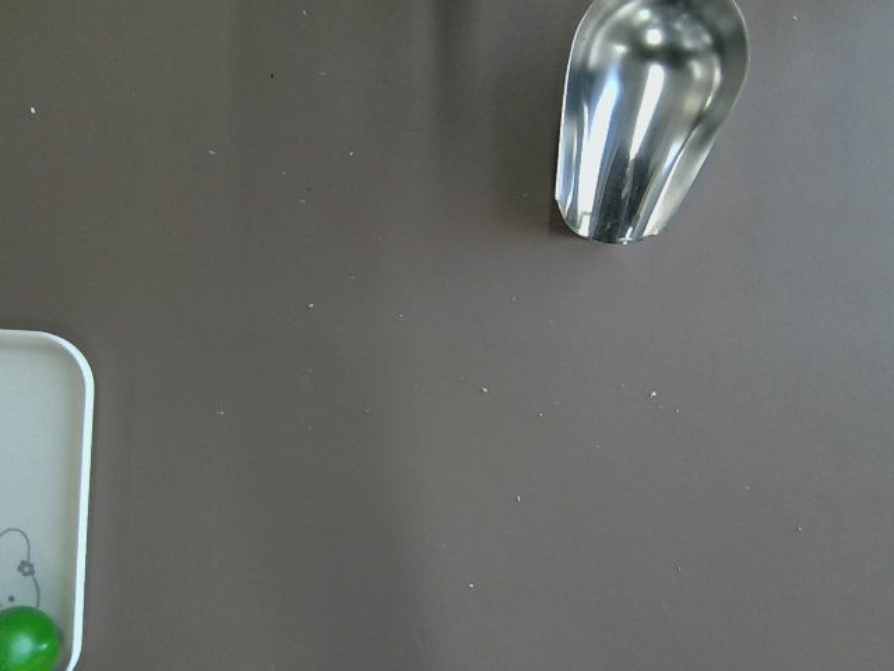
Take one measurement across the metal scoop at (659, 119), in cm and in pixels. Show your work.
Real size ≈ 9.0 cm
Endpoints: (564, 110), (719, 126)
Size in the image = √((719 - 564)² + (126 - 110)²) = 156 px
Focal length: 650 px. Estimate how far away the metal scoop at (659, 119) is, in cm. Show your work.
Depth = focal length × real size / size in the image = 650 × 9.0 / 156 = 37.5 cm
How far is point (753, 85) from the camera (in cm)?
39.5
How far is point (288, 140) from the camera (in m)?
0.40
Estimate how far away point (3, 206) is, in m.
0.40
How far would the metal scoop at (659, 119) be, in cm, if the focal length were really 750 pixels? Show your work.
Depth = focal length × real size / size in the image = 750 × 9.0 / 156 = 43.3 cm
